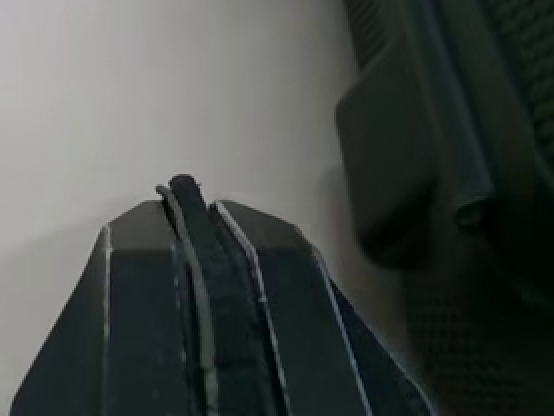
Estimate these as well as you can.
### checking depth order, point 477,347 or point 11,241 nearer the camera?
Point 477,347

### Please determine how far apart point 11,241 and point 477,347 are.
6 cm

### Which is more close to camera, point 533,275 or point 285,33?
Point 533,275

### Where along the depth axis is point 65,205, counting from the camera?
11 cm

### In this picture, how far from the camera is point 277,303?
7 cm

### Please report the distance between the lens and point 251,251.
7 cm

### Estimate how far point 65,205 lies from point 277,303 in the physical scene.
5 cm

